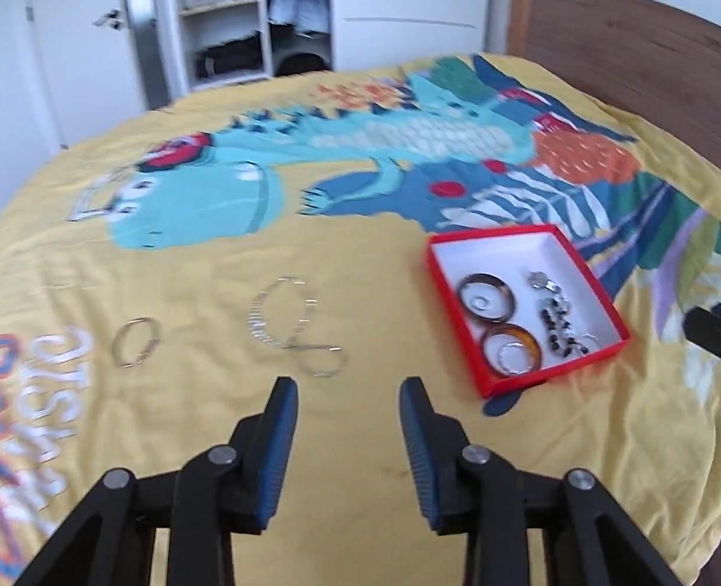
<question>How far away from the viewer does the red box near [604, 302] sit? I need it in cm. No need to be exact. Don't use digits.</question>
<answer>Thirty-seven centimetres.</answer>
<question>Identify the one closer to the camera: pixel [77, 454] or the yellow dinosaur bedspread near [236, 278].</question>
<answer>Pixel [77, 454].</answer>
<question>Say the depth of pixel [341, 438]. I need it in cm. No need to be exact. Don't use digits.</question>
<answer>Thirty centimetres.</answer>
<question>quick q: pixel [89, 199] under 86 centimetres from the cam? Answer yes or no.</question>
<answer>Yes.</answer>
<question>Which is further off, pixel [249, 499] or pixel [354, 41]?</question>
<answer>Pixel [354, 41].</answer>
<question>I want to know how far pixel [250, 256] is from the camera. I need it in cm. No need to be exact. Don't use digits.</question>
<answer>Forty-six centimetres.</answer>
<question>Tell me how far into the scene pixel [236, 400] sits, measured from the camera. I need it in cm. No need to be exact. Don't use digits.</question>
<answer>Thirty-three centimetres.</answer>
